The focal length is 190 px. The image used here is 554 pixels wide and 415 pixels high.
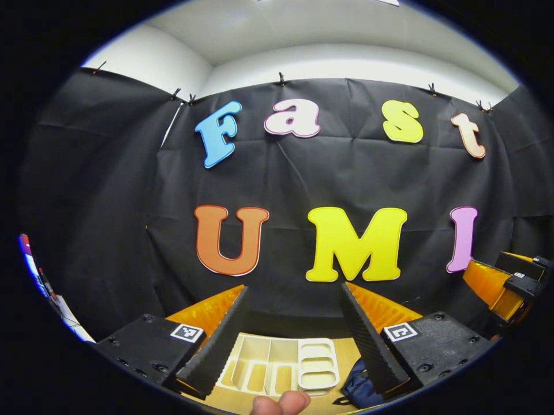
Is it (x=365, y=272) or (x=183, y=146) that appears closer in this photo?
(x=365, y=272)

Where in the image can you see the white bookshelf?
(283,367)

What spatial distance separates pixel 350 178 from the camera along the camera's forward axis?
57.1 cm

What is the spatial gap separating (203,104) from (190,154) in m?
0.378

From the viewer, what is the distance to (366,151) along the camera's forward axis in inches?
22.50

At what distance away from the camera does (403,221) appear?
1.660 ft

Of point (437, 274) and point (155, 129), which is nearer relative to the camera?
point (437, 274)

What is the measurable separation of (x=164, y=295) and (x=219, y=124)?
3.111 feet

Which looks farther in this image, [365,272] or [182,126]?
[182,126]

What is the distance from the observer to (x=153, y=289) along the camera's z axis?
0.623 m

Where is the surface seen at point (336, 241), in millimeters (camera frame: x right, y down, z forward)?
(189, 125, 552)

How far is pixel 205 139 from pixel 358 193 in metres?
0.690

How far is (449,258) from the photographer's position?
41.7 centimetres

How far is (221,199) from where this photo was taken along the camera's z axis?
66.4cm

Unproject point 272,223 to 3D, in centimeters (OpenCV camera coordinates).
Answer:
(-1.7, 6.0, 61.0)

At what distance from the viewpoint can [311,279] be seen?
0.555 meters

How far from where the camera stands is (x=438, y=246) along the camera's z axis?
0.447m

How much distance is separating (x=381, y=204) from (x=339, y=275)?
0.306 m
